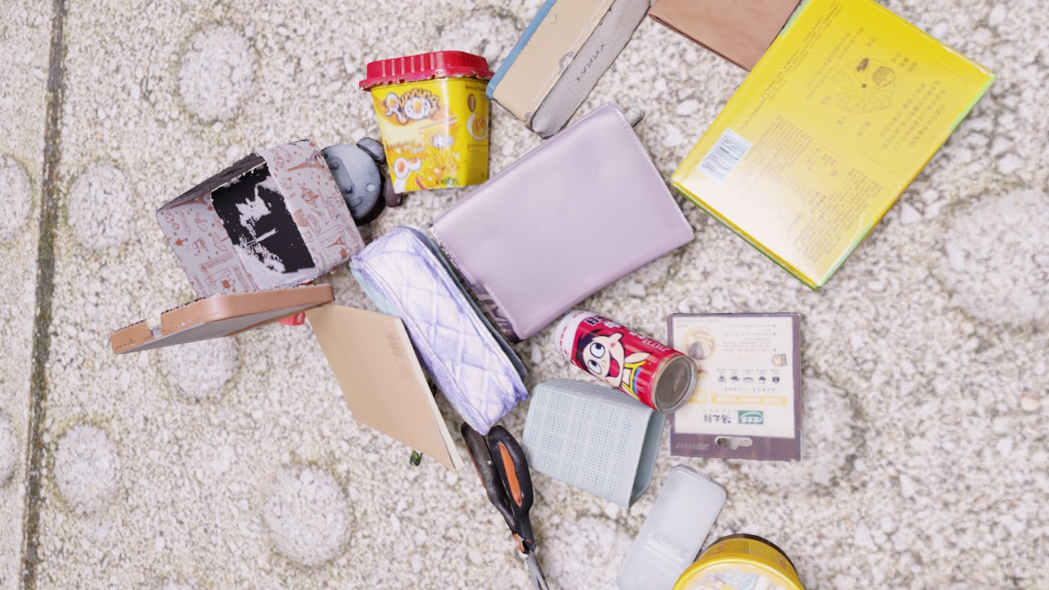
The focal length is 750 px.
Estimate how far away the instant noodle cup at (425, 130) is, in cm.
73.8
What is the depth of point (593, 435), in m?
0.648
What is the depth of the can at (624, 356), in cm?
67.2
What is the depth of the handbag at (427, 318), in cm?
68.7
